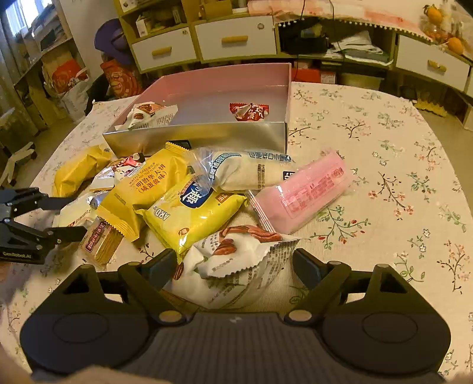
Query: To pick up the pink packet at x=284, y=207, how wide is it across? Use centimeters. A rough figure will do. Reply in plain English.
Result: About 4 centimetres, judging by the image.
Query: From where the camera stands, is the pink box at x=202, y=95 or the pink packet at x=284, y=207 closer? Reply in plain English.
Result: Looks like the pink packet.
